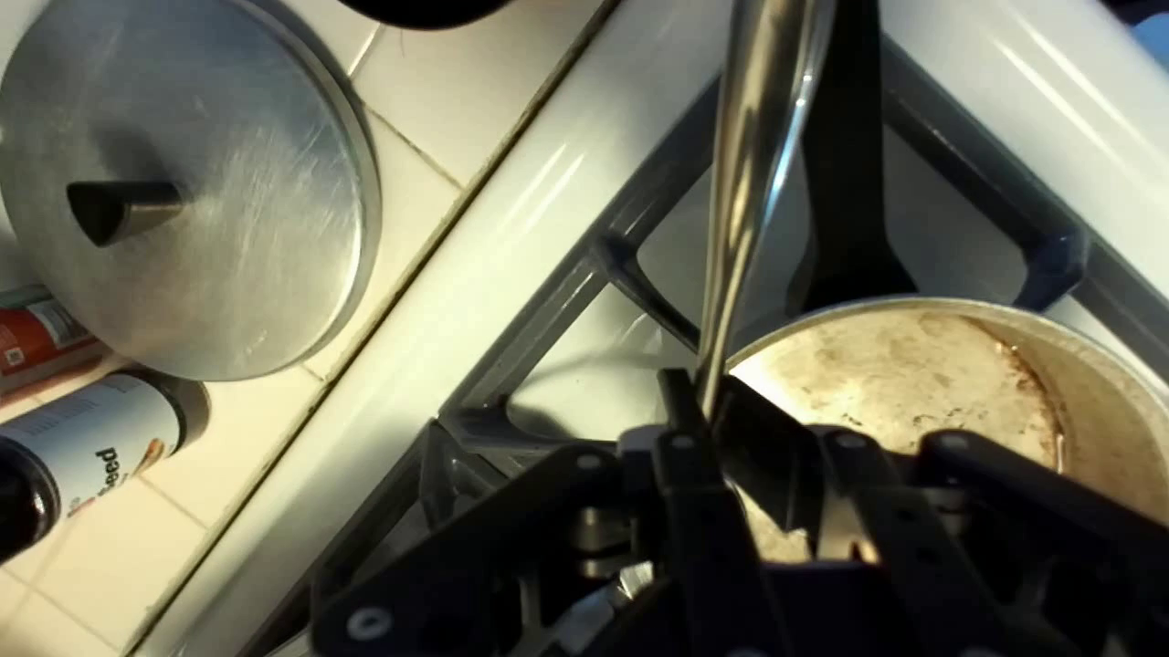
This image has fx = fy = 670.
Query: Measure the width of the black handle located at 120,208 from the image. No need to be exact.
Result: 20mm.
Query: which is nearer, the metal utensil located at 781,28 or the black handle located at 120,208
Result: The metal utensil.
